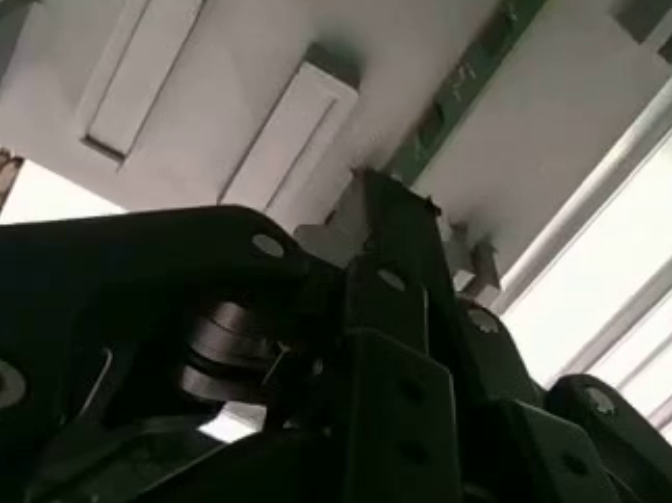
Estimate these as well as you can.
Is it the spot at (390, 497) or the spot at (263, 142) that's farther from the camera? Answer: the spot at (263, 142)
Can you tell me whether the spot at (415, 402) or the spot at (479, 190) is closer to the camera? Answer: the spot at (415, 402)
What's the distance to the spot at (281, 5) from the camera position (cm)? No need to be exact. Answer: 22 centimeters
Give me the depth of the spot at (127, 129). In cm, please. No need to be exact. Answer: 23 centimeters
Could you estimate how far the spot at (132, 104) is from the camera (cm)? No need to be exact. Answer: 23 centimeters
